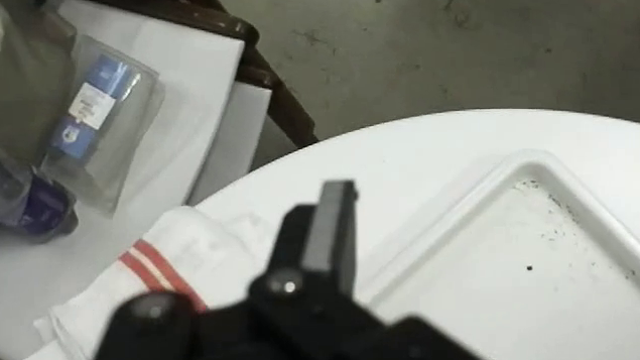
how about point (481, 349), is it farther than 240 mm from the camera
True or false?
true
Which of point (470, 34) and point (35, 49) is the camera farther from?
point (470, 34)
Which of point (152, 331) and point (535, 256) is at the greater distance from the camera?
point (535, 256)
